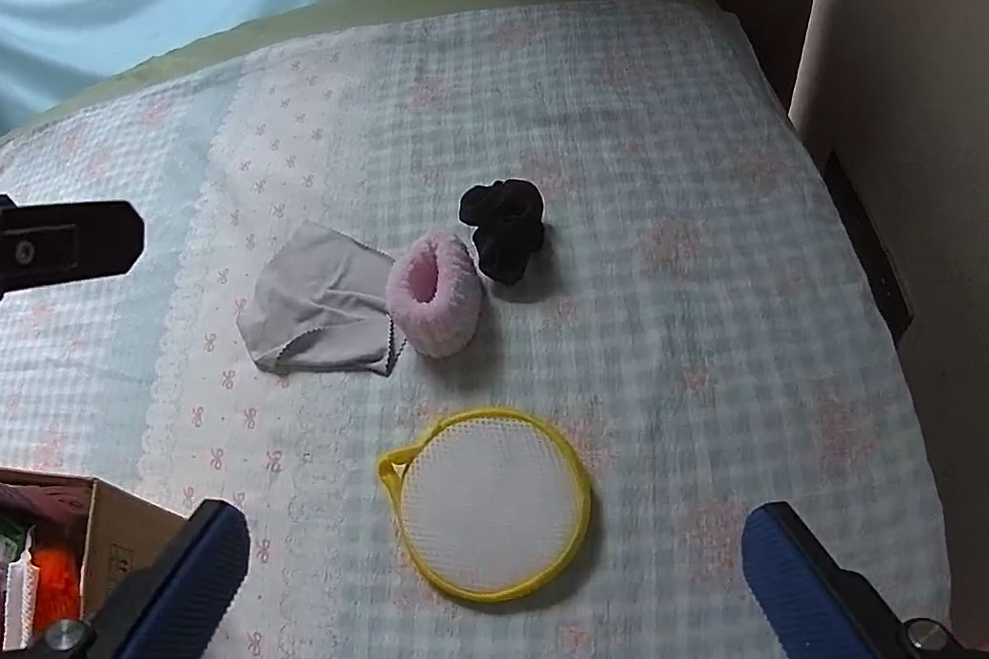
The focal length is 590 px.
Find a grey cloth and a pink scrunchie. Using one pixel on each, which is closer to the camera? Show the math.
Grey cloth: pixel (316, 312), depth: about 41.1 cm
Pink scrunchie: pixel (432, 290), depth: about 36.3 cm
Compare the depths: 36.3 < 41.1
Answer: pink scrunchie
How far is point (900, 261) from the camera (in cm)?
51.7
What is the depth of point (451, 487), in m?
0.32
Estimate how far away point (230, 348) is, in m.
0.41
